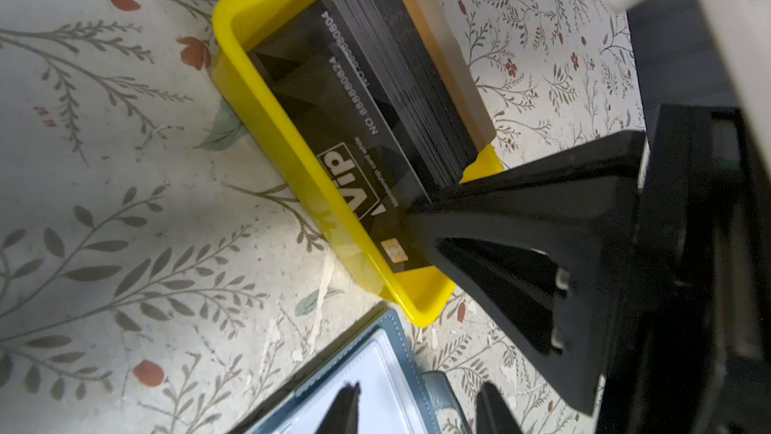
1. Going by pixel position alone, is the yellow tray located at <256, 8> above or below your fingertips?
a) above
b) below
a
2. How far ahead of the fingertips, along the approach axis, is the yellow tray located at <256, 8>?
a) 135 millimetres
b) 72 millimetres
b
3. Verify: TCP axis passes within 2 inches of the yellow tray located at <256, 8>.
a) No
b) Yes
a
